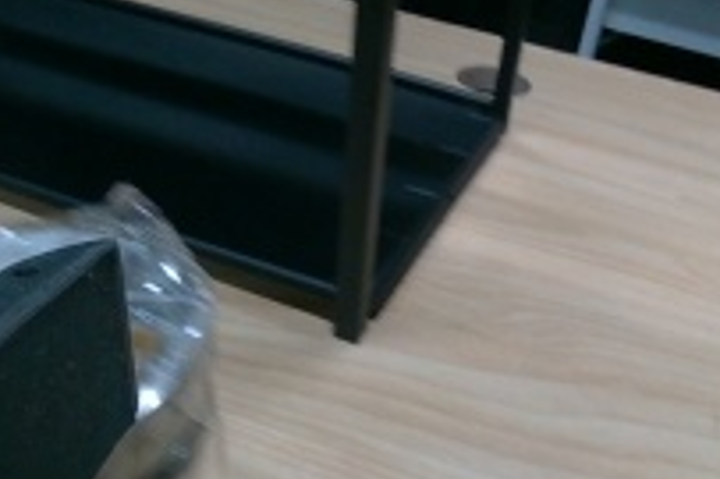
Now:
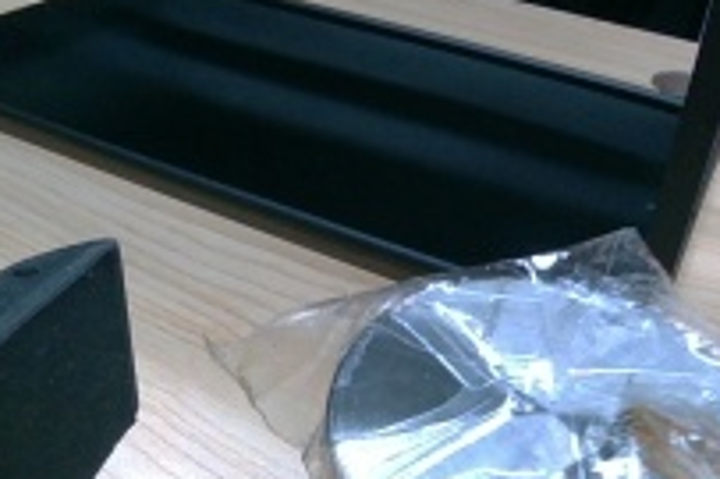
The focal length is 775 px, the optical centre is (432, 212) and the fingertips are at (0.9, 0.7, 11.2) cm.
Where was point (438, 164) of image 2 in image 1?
[228, 156]
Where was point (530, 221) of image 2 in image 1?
[306, 209]
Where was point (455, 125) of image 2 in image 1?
[254, 119]
